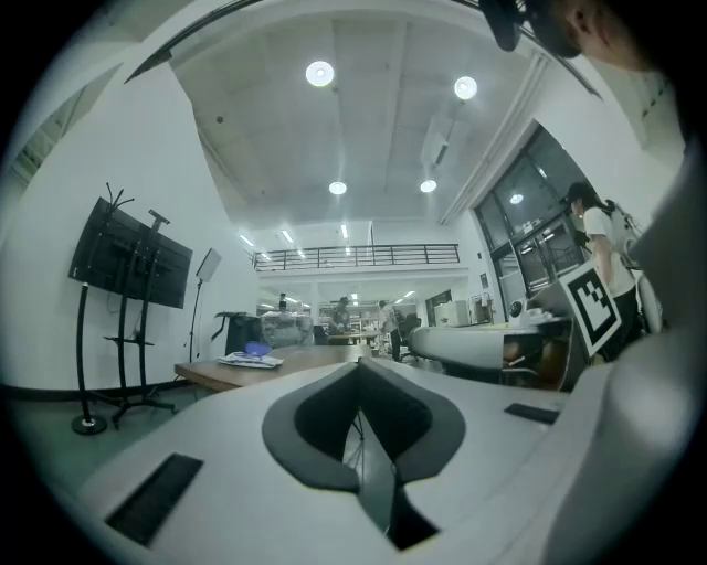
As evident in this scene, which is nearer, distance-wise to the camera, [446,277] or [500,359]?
[500,359]

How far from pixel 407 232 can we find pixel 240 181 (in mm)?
6382

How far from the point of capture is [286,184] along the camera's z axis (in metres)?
4.98

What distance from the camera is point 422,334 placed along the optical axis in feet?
0.44

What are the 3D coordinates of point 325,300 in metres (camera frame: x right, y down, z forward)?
(-1.116, 0.746, 6.090)

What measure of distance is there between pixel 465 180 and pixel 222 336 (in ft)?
23.91

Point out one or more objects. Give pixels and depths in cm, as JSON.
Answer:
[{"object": "pack", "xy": [250, 355], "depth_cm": 51.4}]

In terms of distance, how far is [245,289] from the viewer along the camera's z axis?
2.99 meters

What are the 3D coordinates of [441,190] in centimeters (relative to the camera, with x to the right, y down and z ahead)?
(308.7, -326.1, 518.4)

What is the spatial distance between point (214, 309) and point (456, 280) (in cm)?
722.2

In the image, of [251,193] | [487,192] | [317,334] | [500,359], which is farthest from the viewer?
[251,193]

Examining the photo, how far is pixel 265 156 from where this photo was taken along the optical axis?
12.910 ft

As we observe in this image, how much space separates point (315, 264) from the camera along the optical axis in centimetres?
592.2

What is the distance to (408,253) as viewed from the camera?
5913mm

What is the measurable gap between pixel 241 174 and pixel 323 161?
2.80m

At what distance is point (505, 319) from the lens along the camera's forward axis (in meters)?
4.04

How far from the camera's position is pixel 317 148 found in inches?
156.22

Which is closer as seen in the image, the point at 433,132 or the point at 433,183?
the point at 433,132
